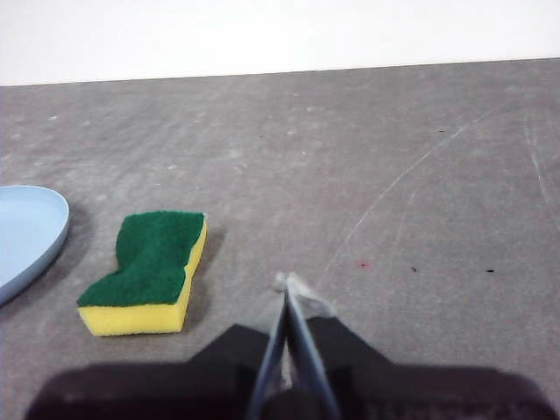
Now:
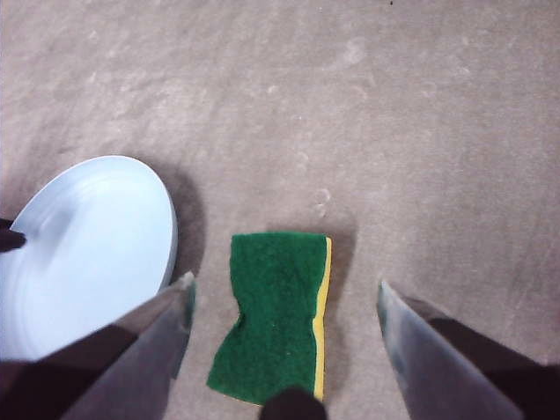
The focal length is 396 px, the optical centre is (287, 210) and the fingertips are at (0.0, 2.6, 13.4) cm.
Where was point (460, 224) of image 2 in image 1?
[296, 226]
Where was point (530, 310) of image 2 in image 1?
[339, 262]
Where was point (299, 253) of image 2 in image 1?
[182, 221]
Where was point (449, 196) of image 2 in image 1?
[290, 214]
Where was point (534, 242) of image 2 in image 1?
[341, 232]
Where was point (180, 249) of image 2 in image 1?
[63, 251]
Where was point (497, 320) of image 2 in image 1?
[319, 268]
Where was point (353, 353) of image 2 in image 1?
[213, 298]
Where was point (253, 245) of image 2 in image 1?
[144, 217]
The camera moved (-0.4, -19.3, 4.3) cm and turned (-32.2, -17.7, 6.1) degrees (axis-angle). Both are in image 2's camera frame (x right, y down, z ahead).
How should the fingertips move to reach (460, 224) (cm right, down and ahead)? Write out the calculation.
Same point in image 1: (296, 226)
Lens distortion: small
With the camera's turn undone = (296, 226) rotated by (32.2, 17.7, -6.1) degrees = (427, -36)
Disparity in y = -36 − 224 = -260 px
Pixels from centre = -36 − 210 = -246 px
Depth = (focal length × move down − pixels from centre × move ahead) ÷ disparity = (396 × (-19.3) − (-246) × 4.3) ÷ (-260) = (-7642.8 − (-1057.8)) ÷ (-260) = -6585 ÷ (-260) = 25.3 cm
Right of the camera = (x − centre x) × depth ÷ focal length = (460 − 287) × 25.3 ÷ 396 = 11.1 cm
Down from the camera = (y − centre y) × depth ÷ focal length = (224 − 210) × 25.3 ÷ 396 = 0.9 cm
From the fingertips = (right, down, depth) − fingertips = (11.1, 0.9, 25.3) − (0.0, 2.6, 13.4) = (11.1, -1.7, 11.9) cm
Between the fingers? no
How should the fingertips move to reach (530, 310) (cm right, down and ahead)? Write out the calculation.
Same point in image 1: (339, 262)
Lens distortion: small
With the camera's turn undone = (339, 262) rotated by (32.2, 17.7, -6.1) degrees = (482, 4)
Disparity in y = 4 − 310 = -306 px
Pixels from centre = 4 − 210 = -206 px
Depth = (focal length × move down − pixels from centre × move ahead) ÷ disparity = (396 × (-19.3) − (-206) × 4.3) ÷ (-306) = (-7642.8 − (-885.8)) ÷ (-306) = -6757 ÷ (-306) = 22.1 cm
Right of the camera = (x − centre x) × depth ÷ focal length = (530 − 287) × 22.1 ÷ 396 = 13.6 cm
Down from the camera = (y − centre y) × depth ÷ focal length = (310 − 210) × 22.1 ÷ 396 = 5.6 cm
From the fingertips = (right, down, depth) − fingertips = (13.6, 5.6, 22.1) − (0.0, 2.6, 13.4) = (13.6, 3.0, 8.7) cm
Between the fingers? no
